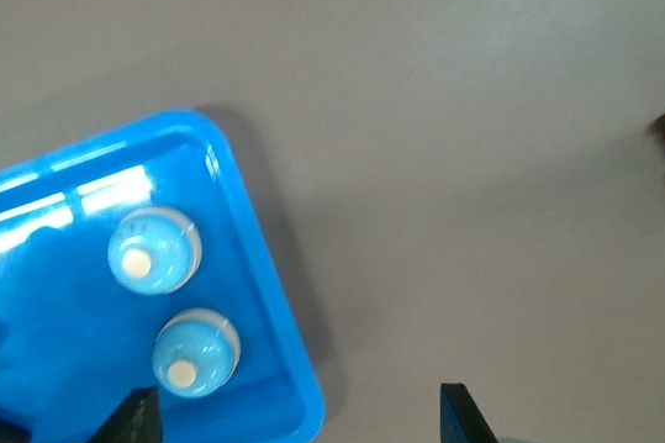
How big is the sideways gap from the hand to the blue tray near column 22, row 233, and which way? 223 millimetres to the left
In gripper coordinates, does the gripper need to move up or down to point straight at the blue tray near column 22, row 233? up
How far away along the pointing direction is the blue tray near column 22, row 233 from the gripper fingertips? ~204 millimetres
